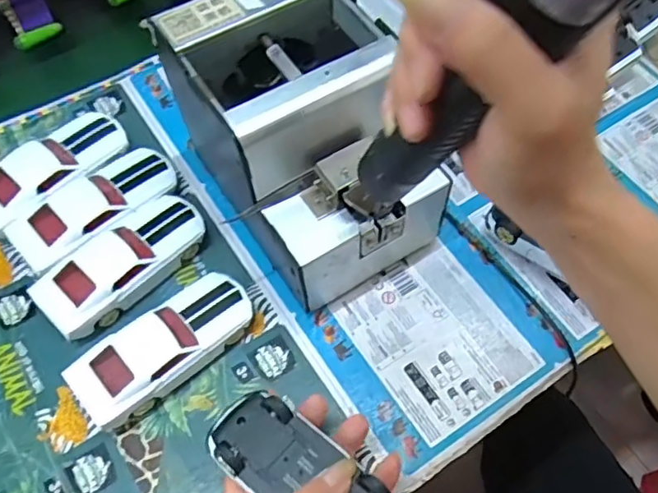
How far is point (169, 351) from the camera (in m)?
0.379
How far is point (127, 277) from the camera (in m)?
0.406
